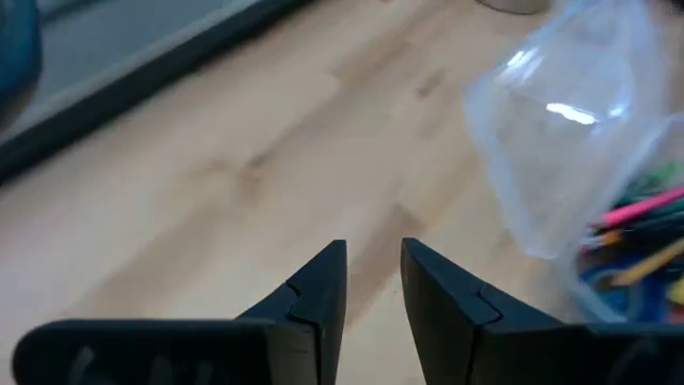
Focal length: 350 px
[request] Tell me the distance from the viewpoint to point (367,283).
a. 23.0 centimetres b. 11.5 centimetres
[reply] a
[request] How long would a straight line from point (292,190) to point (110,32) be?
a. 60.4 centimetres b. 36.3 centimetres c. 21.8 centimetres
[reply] c
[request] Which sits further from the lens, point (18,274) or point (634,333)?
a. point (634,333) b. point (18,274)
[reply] b
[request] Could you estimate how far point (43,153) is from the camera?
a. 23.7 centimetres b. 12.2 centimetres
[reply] a
